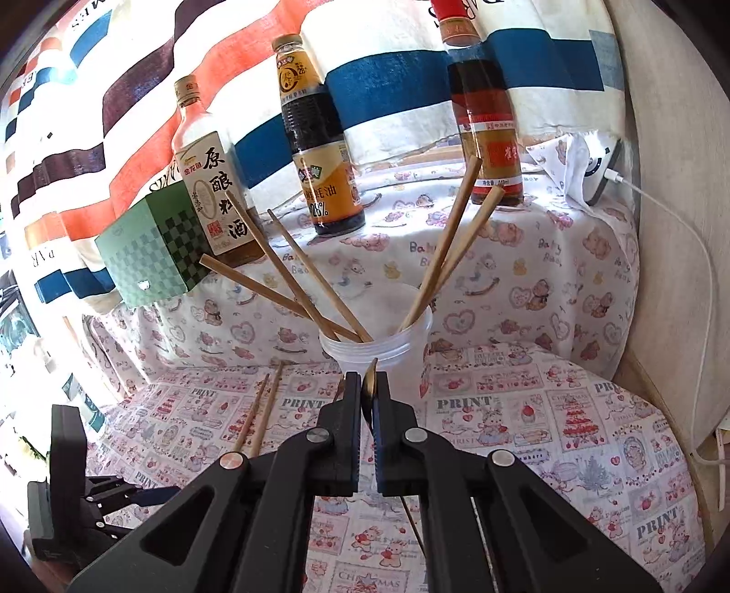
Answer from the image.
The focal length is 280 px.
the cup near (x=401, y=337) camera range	0.20 m
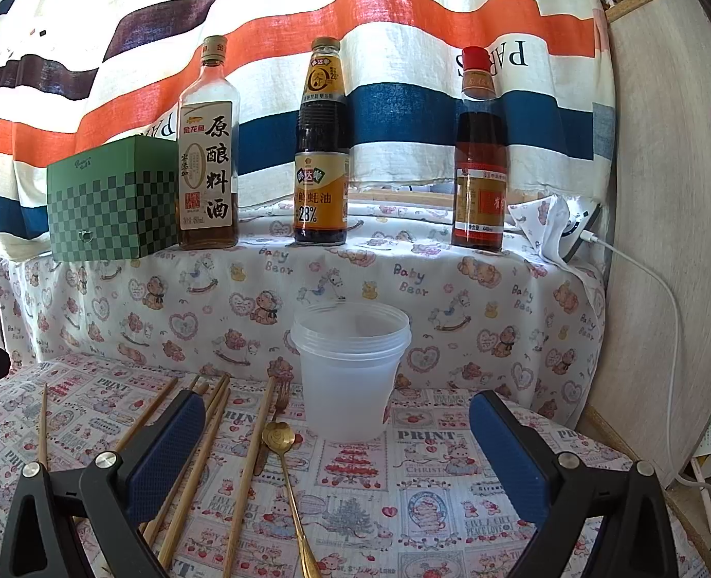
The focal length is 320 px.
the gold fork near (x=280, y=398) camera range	0.30 m
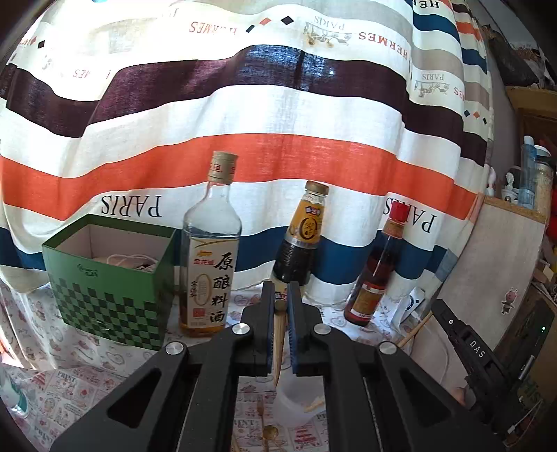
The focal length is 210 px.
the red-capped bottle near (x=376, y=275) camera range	0.37 m
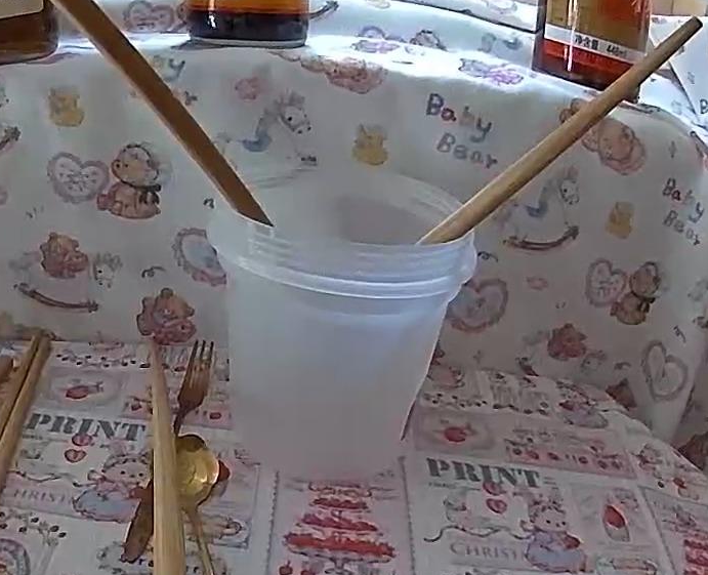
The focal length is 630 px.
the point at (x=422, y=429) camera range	0.28 m
